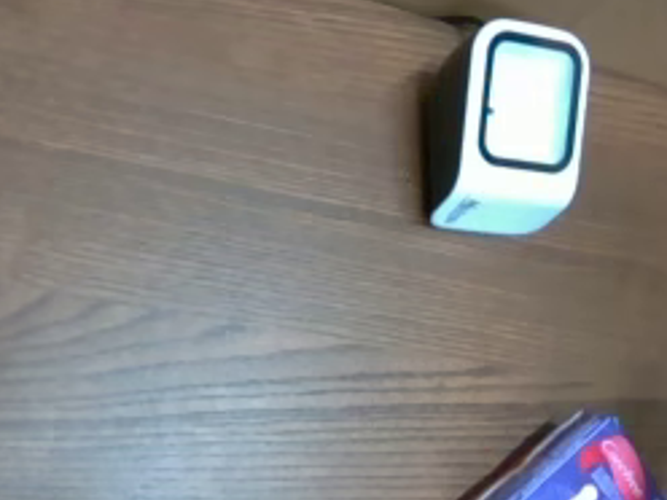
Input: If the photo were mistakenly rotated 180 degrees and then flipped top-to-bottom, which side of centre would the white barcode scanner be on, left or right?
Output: left
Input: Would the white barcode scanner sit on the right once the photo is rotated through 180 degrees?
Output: no
